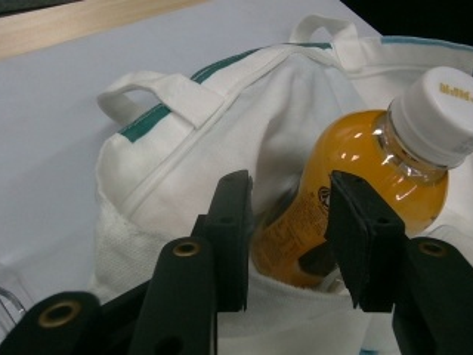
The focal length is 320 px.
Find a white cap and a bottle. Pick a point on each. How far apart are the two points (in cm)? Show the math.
White cap: at (447, 119), depth ≈ 9.5 cm
Bottle: at (398, 144), depth ≈ 11.0 cm
Difference across the image ≈ 1.0 cm
Depth difference = 11.0 - 9.5 = 1.5 cm
Straight-line distance = √(difference across the image² + depth difference²) = √(1.0² + 1.5²) = 1.8 cm
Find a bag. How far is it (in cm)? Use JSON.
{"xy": [240, 117], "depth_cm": 17.1}
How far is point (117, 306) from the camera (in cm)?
6.3
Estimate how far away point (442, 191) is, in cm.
10.5
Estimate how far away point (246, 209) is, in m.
0.086
